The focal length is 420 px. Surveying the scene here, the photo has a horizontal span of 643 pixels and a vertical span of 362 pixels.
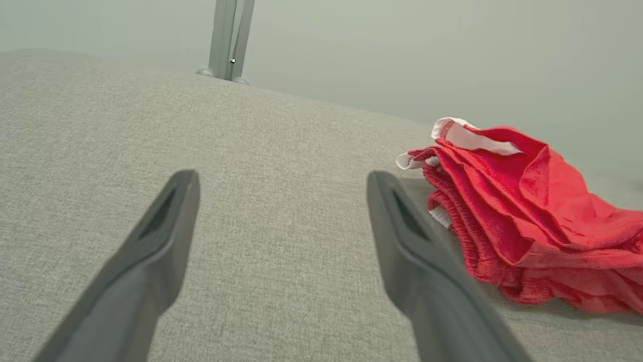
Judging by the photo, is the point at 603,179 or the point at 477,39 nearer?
the point at 603,179

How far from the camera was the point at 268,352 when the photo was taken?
0.22 meters

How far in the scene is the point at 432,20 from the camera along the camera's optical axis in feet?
2.35

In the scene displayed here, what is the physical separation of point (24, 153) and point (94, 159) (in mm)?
50

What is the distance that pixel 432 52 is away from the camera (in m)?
0.74

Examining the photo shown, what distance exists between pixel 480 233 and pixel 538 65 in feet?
1.96

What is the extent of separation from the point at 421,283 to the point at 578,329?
261 mm

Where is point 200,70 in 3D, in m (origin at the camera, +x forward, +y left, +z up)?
(0.751, 0.224, 0.208)

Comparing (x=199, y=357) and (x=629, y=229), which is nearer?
(x=199, y=357)

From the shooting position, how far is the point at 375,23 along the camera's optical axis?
0.72 metres

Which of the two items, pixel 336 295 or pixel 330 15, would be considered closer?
pixel 336 295

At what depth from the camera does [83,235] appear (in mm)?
235

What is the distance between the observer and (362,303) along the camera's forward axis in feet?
0.83

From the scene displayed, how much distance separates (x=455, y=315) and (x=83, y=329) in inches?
2.34

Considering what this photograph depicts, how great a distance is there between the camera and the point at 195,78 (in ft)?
1.52

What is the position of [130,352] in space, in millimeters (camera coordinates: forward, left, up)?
(64, 30, -27)

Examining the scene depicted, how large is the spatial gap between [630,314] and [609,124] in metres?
0.63

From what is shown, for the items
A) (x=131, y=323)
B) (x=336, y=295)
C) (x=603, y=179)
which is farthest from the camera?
(x=603, y=179)

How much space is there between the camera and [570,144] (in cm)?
83.9

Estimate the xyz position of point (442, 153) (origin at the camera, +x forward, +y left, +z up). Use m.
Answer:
(0.313, -0.087, 0.020)

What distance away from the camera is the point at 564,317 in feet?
0.94

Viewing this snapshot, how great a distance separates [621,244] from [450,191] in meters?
0.10

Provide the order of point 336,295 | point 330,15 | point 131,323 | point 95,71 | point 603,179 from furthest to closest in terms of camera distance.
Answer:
point 330,15
point 603,179
point 95,71
point 336,295
point 131,323
